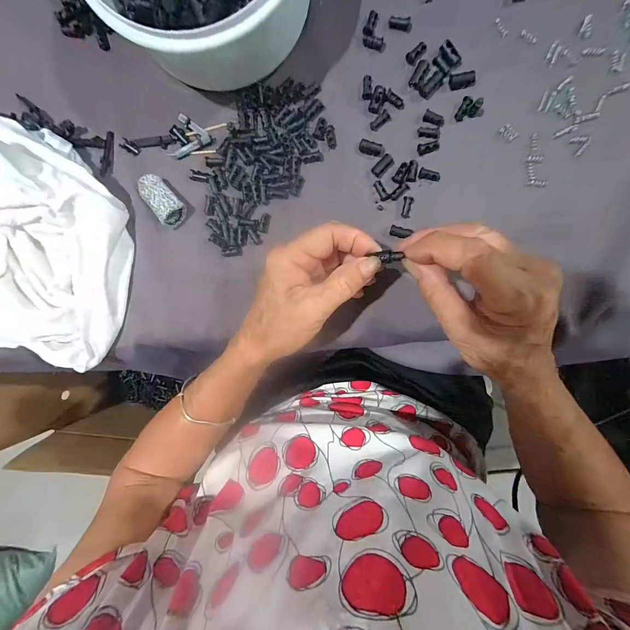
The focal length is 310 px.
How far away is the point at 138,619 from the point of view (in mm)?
169

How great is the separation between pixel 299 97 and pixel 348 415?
0.29m

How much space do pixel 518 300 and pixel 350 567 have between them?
172mm

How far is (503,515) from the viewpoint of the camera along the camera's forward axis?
9.32 inches

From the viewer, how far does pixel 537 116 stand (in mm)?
249

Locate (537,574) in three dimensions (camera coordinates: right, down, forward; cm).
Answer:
(13.8, 16.1, 19.2)

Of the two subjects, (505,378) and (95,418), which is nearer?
(505,378)

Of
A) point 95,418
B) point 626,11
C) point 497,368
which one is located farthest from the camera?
point 95,418

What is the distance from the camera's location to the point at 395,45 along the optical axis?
9.87 inches

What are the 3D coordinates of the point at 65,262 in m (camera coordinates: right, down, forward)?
(-0.219, -0.046, 0.271)

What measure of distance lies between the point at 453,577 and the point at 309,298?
7.01 inches

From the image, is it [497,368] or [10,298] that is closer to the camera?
[497,368]

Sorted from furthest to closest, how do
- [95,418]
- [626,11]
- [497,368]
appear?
[95,418], [626,11], [497,368]

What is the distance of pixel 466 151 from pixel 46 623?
414 millimetres

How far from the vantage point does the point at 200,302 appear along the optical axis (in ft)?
0.95

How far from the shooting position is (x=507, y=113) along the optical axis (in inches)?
9.83

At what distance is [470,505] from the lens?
228 mm

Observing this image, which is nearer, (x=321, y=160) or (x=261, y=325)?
(x=261, y=325)

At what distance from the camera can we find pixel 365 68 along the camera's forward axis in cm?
25.3

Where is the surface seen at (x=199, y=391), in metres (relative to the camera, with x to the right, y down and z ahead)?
(-0.094, 0.063, 0.252)

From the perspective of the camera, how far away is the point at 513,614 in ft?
0.54

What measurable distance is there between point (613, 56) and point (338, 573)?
410 millimetres

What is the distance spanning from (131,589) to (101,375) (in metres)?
0.70
